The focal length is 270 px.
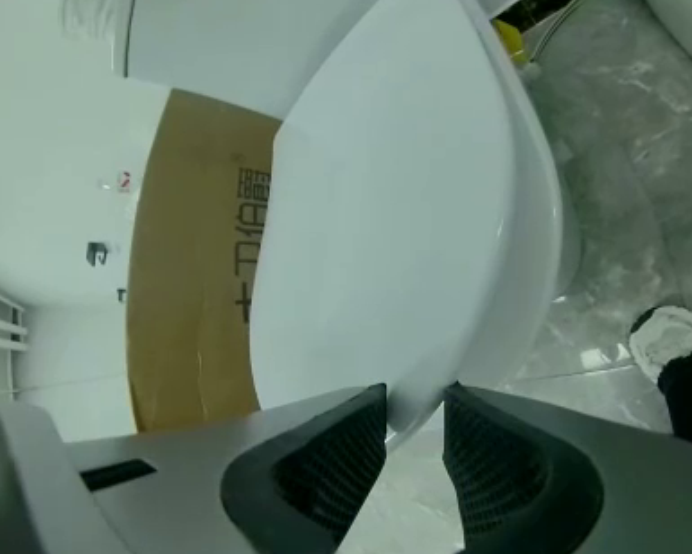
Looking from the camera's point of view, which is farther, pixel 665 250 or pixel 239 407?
pixel 239 407

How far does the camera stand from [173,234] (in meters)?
0.49

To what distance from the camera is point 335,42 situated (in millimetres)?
293

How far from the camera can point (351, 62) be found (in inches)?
9.00

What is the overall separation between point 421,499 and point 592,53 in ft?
4.18

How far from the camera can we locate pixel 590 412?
1.156 ft

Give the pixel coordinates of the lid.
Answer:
(399, 198)

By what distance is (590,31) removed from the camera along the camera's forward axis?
29.4cm

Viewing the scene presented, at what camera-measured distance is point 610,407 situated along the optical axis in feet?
1.05

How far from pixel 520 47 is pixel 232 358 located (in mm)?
936

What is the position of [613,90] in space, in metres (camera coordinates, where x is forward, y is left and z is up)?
(0.287, -0.496, 0.367)

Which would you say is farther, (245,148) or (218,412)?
(245,148)

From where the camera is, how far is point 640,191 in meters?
0.28

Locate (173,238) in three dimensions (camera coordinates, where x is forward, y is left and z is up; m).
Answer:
(0.492, 0.327, 0.067)

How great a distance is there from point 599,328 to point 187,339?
2.407ft

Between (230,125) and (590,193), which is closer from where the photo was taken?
(590,193)

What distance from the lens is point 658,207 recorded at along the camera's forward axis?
0.826 feet

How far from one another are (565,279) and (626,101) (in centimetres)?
38.2
